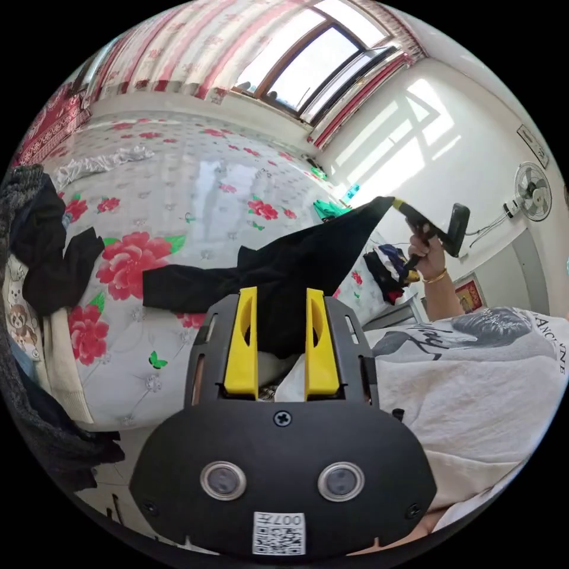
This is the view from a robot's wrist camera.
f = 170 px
- What distance separates pixel (376, 179) from the camera?
- 55.2 in
- how about pixel (211, 185), is it farther than 10 in from the camera
(Y/N)
- Y
- distance from pixel (340, 165) to pixel (376, 179)?
- 21.2 in
- Is the camera more than 11 in away from pixel (191, 227)? (Y/N)
- Y
- Estimate depth: pixel (162, 357).
- 10.4 in
- What distance separates pixel (361, 183) from the camera?
- 60.7 in
